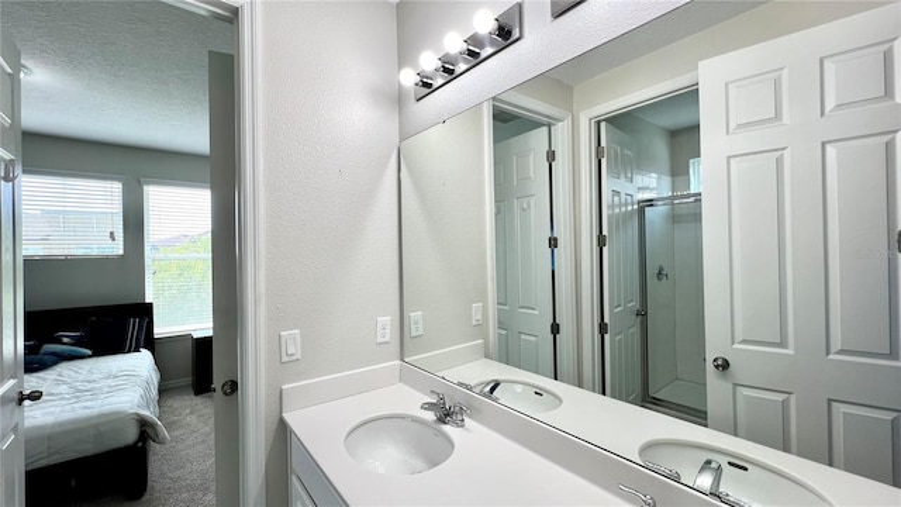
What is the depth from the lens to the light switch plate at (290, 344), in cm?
140.2
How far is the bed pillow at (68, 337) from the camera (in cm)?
339.7
